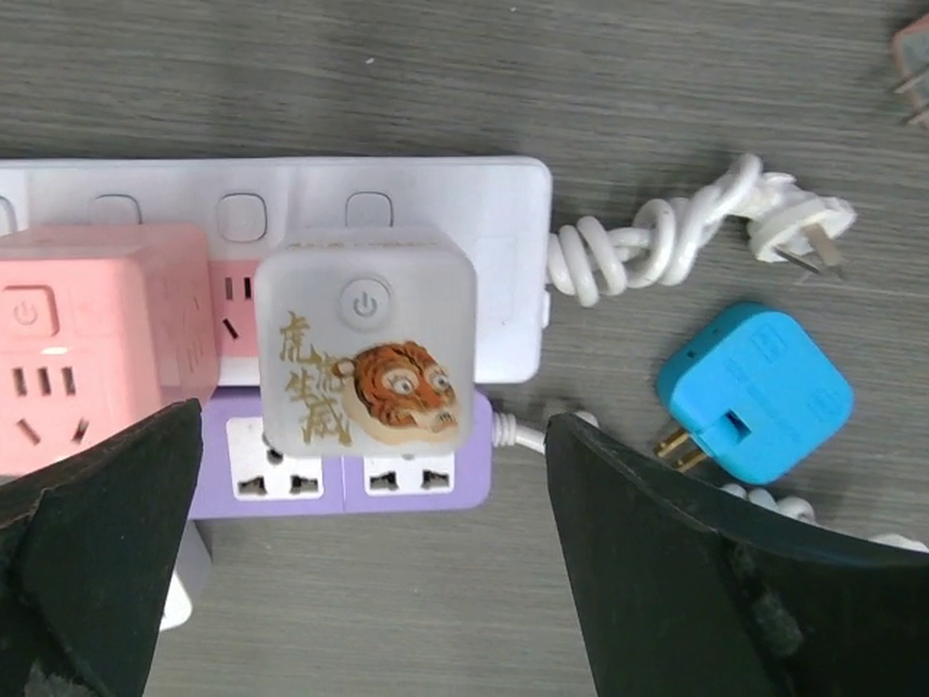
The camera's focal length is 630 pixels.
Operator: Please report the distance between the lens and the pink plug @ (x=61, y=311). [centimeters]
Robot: ~15.4 centimeters
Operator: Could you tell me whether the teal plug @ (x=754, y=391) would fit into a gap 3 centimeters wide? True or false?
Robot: false
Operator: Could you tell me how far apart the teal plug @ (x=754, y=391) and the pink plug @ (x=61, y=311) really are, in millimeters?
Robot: ~244 millimeters
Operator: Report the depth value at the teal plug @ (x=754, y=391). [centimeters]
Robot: ~24.5 centimeters
